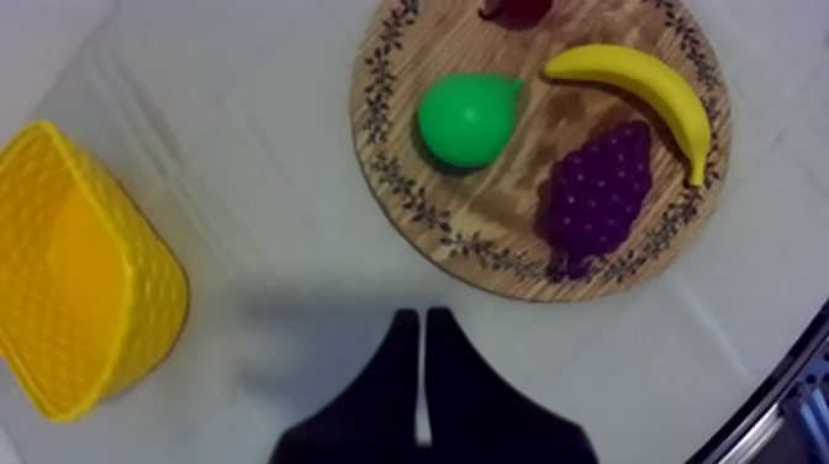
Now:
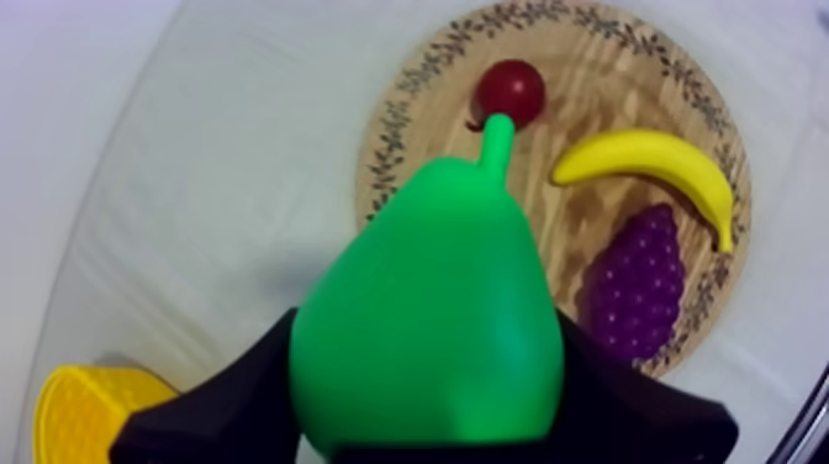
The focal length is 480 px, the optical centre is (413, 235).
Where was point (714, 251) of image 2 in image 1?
[685, 186]
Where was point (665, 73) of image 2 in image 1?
[668, 24]
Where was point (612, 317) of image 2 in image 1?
[571, 200]
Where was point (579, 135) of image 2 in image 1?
[576, 45]
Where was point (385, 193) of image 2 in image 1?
[389, 44]
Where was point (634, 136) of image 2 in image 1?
[627, 51]
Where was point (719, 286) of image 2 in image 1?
[685, 222]
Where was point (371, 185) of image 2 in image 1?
[379, 36]
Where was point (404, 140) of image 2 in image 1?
[419, 7]
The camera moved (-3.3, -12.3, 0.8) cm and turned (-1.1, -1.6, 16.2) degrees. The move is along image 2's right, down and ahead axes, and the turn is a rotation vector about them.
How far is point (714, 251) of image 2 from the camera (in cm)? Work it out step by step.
In image 1: (685, 186)
Lens distortion: too large to triangulate
Estimated depth ≈ 33.7 cm
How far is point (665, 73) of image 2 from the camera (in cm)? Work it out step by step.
In image 1: (668, 24)
Lens distortion: too large to triangulate
Estimated depth ≈ 34.0 cm
